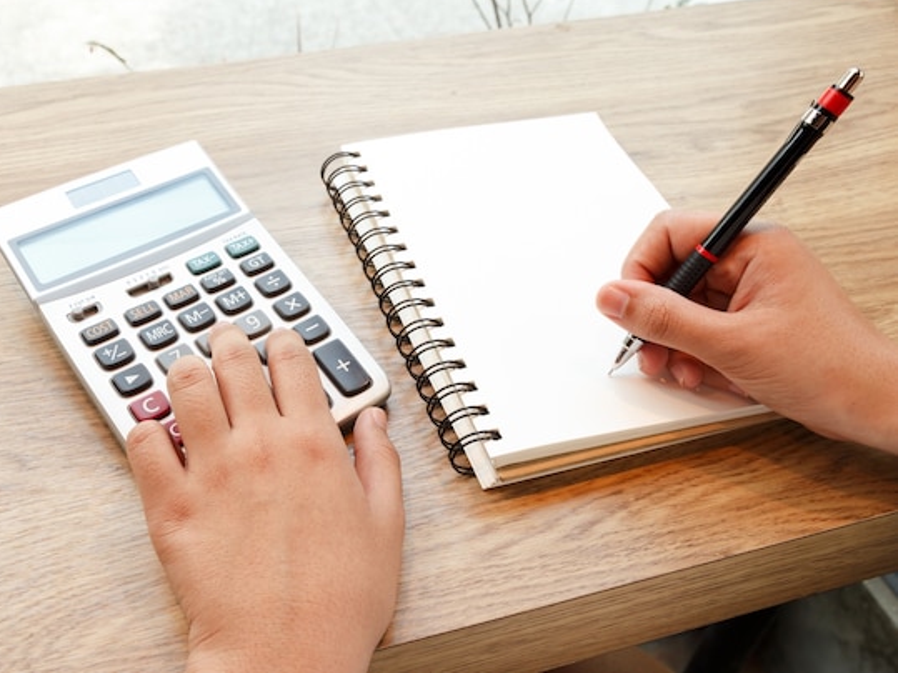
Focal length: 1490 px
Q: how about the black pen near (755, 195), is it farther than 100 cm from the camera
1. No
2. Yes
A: 1
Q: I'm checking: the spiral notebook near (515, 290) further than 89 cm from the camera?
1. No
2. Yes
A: 1
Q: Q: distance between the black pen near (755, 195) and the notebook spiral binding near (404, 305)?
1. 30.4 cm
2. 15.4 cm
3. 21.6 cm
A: 2
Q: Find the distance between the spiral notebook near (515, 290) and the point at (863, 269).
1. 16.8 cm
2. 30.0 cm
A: 1
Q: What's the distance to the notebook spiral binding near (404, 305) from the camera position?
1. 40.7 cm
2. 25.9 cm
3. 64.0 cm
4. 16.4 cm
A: 3
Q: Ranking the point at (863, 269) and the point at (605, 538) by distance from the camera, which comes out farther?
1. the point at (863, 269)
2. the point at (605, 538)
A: 1
